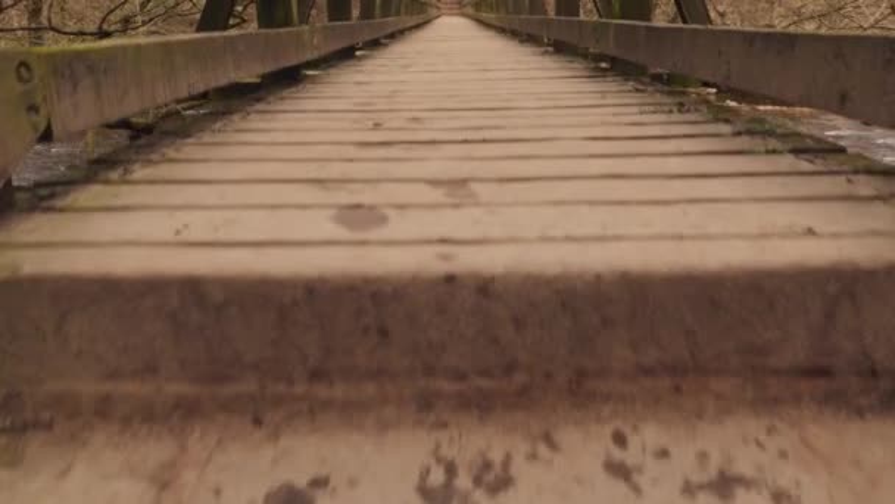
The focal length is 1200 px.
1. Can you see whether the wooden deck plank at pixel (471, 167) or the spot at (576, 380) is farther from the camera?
The wooden deck plank at pixel (471, 167).
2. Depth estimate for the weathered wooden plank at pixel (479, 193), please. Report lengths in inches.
Roughly 83.7 in.
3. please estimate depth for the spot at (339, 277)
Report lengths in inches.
Roughly 68.4 in.
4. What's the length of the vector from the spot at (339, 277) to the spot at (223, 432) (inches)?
Roughly 10.8 in.
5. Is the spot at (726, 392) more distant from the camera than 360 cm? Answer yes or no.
No.
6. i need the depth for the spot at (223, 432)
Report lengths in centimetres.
Roughly 171.1 cm.
